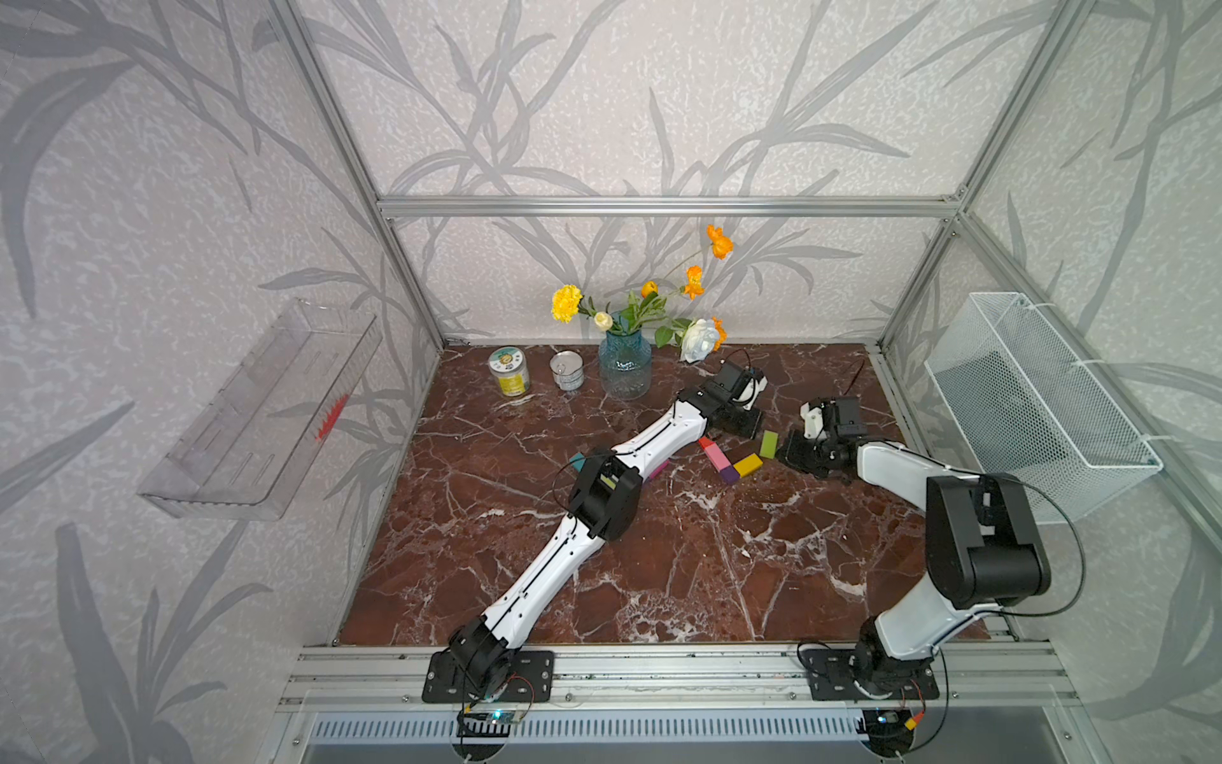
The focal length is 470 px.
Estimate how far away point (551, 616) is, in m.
0.814
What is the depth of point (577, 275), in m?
1.119
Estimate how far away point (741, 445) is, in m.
1.036
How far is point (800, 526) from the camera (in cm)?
91.5
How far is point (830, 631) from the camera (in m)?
0.800
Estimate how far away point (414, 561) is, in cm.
87.8
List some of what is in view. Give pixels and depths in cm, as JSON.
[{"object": "yellow green tin can", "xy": [510, 365], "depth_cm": 107.0}, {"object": "yellow orange flower bouquet", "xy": [697, 340], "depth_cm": 85.3}, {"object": "white tin can", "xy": [568, 367], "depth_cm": 110.5}, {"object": "aluminium frame post", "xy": [408, 272], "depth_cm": 106.8}, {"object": "blue glass vase", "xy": [626, 360], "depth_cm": 104.9}]
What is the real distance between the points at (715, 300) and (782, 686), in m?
0.819
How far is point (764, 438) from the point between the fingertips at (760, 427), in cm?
2.6
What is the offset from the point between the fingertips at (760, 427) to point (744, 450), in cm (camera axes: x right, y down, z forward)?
-3.8, 5.0, -0.7
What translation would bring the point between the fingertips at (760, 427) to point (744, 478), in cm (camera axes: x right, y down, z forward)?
-4.8, 10.2, -5.4
